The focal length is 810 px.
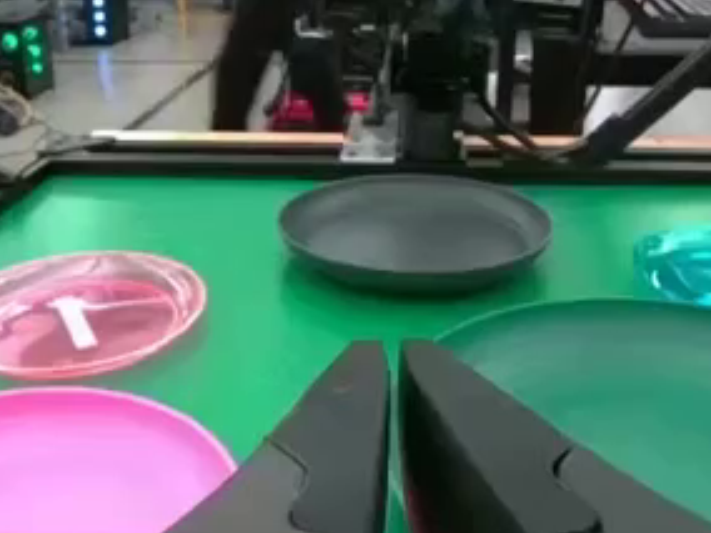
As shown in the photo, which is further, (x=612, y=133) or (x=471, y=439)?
(x=612, y=133)

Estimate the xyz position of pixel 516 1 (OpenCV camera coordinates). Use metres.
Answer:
(0.113, -0.186, 0.569)

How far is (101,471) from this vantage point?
35.9 centimetres

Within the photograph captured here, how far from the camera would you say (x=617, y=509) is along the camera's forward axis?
0.210 feet

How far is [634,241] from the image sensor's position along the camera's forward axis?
63.3 centimetres

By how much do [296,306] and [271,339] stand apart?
4.5 cm

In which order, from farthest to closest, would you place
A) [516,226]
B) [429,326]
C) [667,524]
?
[516,226] > [429,326] > [667,524]

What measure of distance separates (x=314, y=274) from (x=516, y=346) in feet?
0.624

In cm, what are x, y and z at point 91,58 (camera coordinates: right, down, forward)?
(-166.3, -130.7, 498.9)

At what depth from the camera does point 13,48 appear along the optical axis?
4.320 meters

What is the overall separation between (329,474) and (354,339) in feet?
1.367

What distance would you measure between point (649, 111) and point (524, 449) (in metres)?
0.733

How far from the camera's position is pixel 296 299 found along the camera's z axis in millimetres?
537

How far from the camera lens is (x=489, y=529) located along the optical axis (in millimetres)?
71

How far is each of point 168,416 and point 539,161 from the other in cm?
50.5

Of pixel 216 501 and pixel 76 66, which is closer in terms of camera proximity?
pixel 216 501

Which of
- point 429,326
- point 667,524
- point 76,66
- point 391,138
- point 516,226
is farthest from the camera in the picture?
point 76,66

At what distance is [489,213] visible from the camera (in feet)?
2.103

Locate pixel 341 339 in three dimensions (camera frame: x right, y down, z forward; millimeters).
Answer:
(-9, 43, 486)

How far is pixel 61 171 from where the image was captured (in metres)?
0.785

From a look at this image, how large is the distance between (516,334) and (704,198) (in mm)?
379

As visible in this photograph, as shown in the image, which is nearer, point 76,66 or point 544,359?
point 544,359

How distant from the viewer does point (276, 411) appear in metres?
0.415
